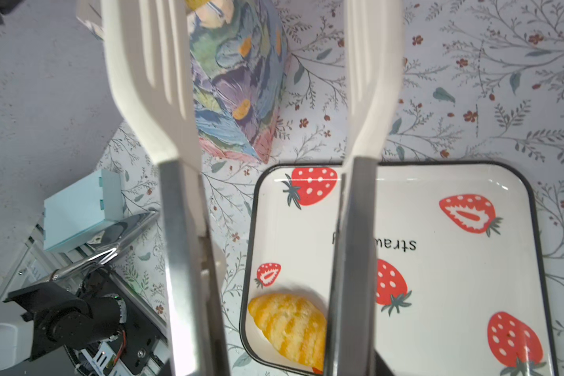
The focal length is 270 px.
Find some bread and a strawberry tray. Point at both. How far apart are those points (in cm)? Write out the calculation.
Bread: at (290, 321), depth ≈ 32.6 cm
Strawberry tray: at (464, 345), depth ≈ 30.3 cm
Difference in the image plane ≈ 19.9 cm
Depth difference = 32.6 − 30.3 = 2.3 cm
Distance = √(difference in the image plane² + depth difference²) = √(19.9² + 2.3²) = 20.0 cm
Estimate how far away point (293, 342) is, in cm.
31.8
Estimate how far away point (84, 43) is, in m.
0.544
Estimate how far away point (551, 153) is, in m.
0.325
